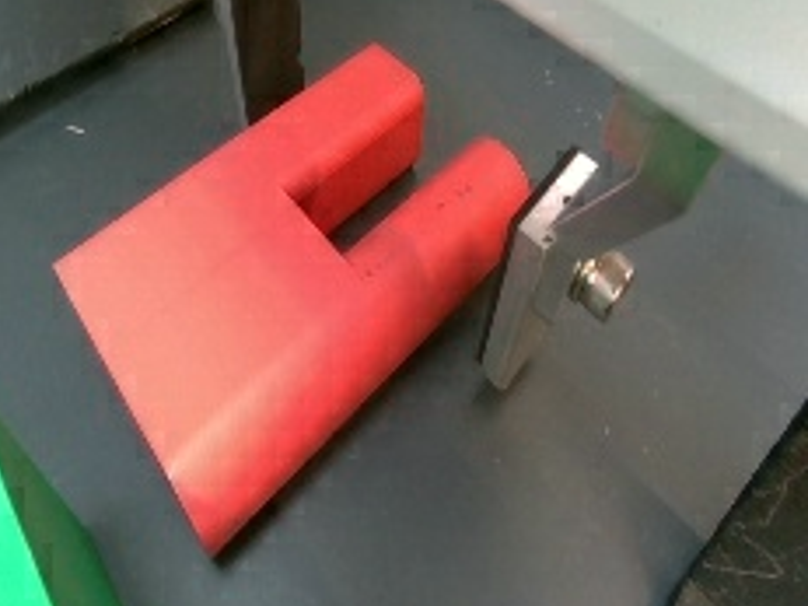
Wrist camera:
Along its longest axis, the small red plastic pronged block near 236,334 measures 10 centimetres.
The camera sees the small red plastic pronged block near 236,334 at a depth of 11 centimetres.
